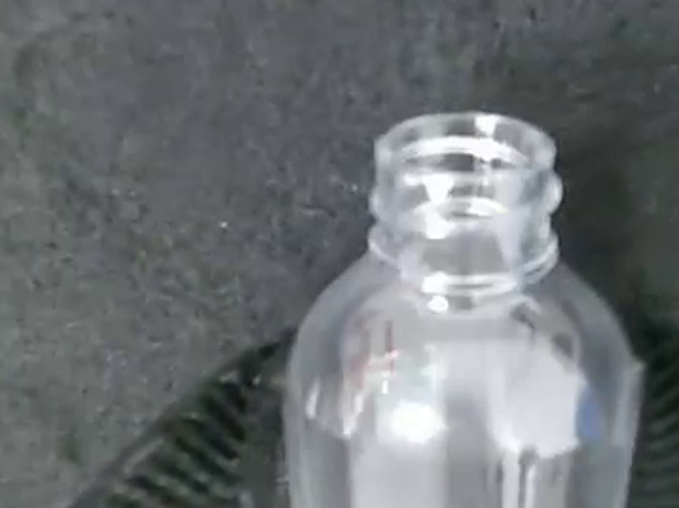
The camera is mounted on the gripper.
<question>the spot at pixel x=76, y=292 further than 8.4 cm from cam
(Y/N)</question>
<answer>Y</answer>
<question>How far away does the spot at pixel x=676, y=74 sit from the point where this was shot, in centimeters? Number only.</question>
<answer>10.1</answer>
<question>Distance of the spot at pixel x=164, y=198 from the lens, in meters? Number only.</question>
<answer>0.120</answer>
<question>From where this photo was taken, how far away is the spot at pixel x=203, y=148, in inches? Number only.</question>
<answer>4.6</answer>
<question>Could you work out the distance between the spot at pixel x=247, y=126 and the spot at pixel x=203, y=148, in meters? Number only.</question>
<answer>0.007</answer>
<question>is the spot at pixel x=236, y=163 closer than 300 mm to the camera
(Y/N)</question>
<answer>Y</answer>
